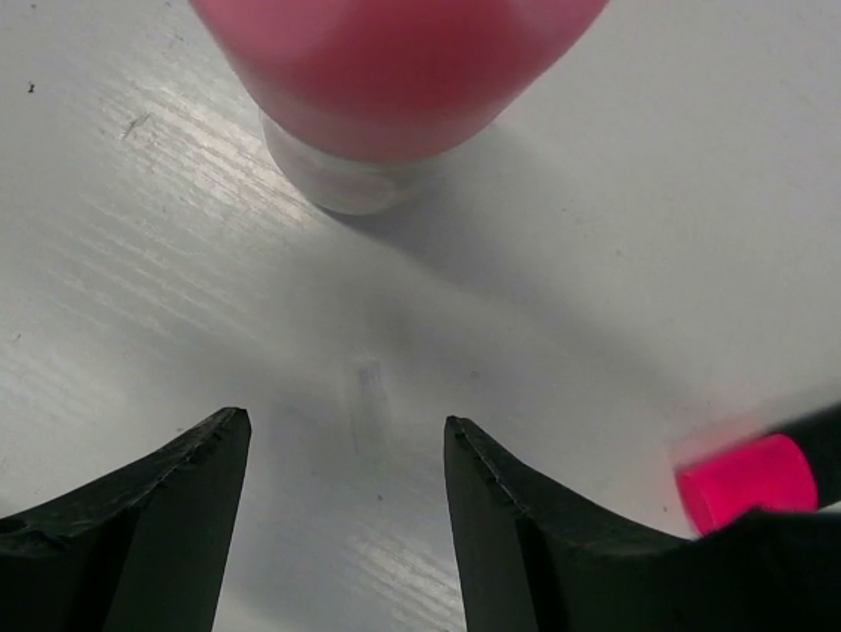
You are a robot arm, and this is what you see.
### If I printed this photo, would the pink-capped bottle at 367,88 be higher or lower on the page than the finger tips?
Higher

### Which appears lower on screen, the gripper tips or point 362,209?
The gripper tips

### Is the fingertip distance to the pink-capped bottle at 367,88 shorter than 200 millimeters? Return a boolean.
True

